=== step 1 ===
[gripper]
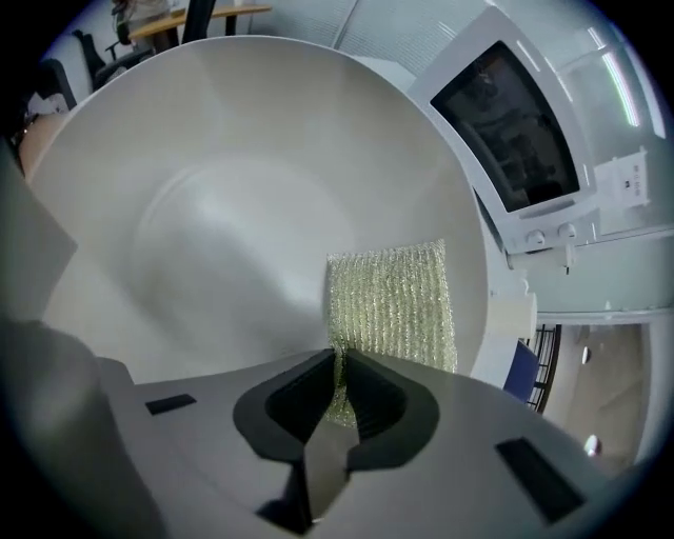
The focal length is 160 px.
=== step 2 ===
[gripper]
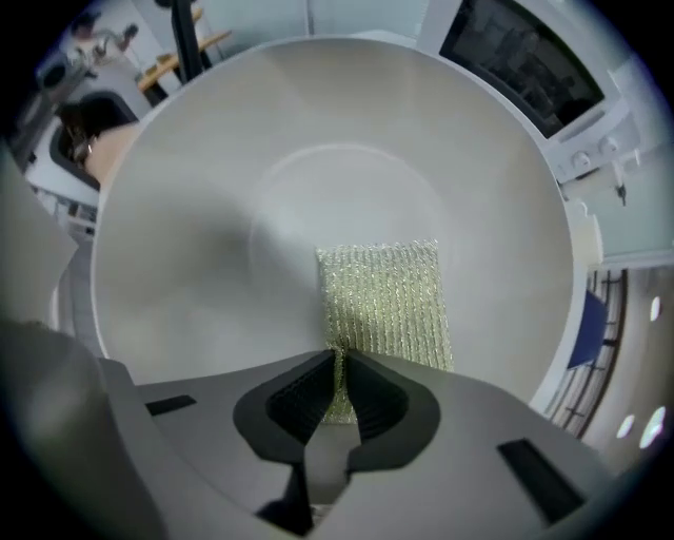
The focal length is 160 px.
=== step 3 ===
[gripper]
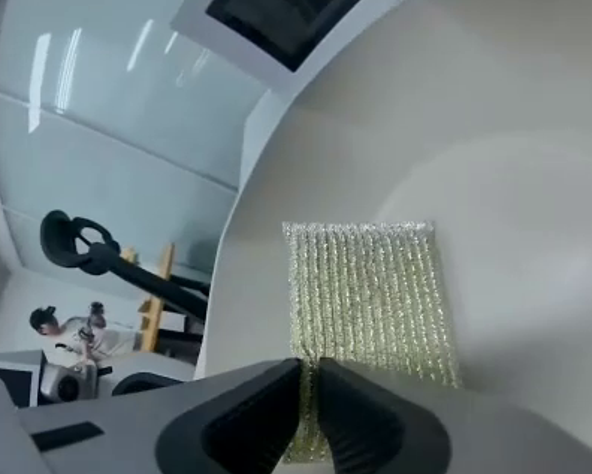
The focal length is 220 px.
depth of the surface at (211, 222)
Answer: About 183.2 centimetres.
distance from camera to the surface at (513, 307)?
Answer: About 8.3 centimetres.
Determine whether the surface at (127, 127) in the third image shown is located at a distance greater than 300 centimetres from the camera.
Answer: No.
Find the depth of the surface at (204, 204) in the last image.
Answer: About 168.0 centimetres.
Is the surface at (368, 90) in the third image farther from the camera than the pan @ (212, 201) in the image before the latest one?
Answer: Yes.
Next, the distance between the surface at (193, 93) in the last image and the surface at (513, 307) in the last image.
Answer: About 147.7 centimetres.
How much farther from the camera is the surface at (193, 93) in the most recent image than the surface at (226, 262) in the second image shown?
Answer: 98.5 centimetres.
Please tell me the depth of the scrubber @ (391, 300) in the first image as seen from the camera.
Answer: About 11.4 centimetres.
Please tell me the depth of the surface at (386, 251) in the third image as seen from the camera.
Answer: About 12.1 centimetres.
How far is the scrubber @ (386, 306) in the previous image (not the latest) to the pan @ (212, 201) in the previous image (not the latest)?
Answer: About 17.1 centimetres.
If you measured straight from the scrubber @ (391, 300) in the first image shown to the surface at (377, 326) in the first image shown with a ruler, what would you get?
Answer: About 2.2 centimetres.
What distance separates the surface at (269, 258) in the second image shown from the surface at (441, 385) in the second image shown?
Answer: About 13.0 centimetres.
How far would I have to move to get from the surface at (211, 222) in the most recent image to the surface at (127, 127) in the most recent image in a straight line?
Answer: About 93.2 centimetres.
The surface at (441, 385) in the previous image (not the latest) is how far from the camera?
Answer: About 5.3 centimetres.
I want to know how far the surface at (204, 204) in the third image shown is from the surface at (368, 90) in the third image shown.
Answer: About 171.6 centimetres.
